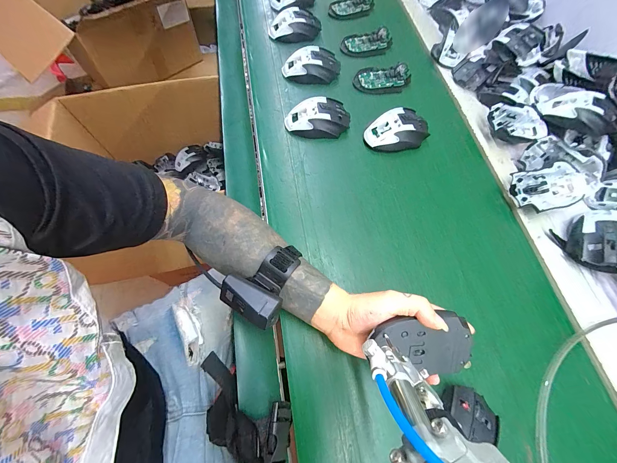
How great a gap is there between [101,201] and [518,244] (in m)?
0.540

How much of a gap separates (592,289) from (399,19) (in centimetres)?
66.6

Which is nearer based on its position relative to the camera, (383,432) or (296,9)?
(383,432)

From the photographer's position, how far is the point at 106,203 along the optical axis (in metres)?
0.232

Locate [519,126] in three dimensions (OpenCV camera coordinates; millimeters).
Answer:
(392, -194, 492)

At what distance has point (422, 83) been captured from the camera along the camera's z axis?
1.801 ft

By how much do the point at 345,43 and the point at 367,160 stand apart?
31.3 centimetres

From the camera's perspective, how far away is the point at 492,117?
47.1 centimetres

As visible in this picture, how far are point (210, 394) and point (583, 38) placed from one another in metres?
1.001

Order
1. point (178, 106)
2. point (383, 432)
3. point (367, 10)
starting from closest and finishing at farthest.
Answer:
point (383, 432), point (367, 10), point (178, 106)

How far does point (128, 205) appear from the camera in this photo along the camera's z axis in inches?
9.78

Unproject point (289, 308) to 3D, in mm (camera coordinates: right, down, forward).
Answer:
(-22, 92, 315)

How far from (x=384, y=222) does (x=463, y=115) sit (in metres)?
0.299

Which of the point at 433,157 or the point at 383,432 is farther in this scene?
the point at 433,157

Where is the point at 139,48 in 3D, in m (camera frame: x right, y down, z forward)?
(-0.607, -0.657, 0.951)

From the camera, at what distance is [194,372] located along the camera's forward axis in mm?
447

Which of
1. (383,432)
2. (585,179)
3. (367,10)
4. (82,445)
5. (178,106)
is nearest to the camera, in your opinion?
(82,445)

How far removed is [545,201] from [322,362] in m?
0.439

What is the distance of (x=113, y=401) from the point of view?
257 mm

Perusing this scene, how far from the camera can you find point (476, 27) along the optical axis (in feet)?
2.006

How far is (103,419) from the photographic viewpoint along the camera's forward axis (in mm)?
252

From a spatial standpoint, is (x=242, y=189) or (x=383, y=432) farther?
(x=242, y=189)

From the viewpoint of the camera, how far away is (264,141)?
1.559 feet
